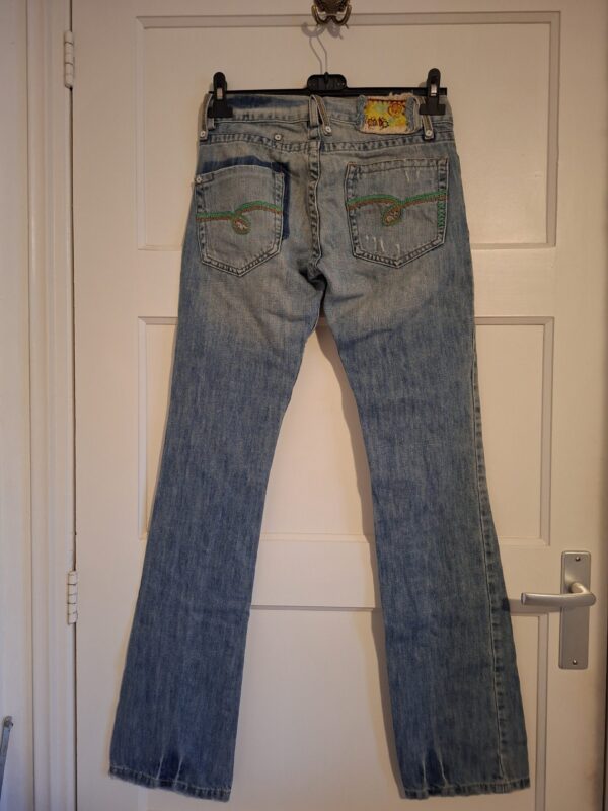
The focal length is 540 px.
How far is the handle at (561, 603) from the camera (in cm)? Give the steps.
Edges: (563, 551), (563, 670)
Real span ~ 17.6 cm
Span in the image = 670 - 551 = 119 px
Depth = focal length * real span / span in the image = 540 * 17.6 / 119 = 79.9 cm
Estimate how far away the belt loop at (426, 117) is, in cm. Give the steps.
Edges: (422, 98), (429, 141)
Real span ~ 6.2 cm
Span in the image = sqrt((429 - 422)**2 + (141 - 98)**2) = 44 px
Depth = focal length * real span / span in the image = 540 * 6.2 / 44 = 76.1 cm
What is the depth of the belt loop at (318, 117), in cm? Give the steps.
Edges: (314, 95), (325, 135)
Real span ~ 6.0 cm
Span in the image = sqrt((325 - 314)**2 + (135 - 95)**2) = 41 px
Depth = focal length * real span / span in the image = 540 * 6.0 / 41 = 79.0 cm
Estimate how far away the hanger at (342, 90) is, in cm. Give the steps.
Edges: (210, 93), (446, 92)
Real span ~ 34.0 cm
Span in the image = sqrt((446 - 210)**2 + (93 - 92)**2) = 236 px
Depth = focal length * real span / span in the image = 540 * 34.0 / 236 = 77.8 cm
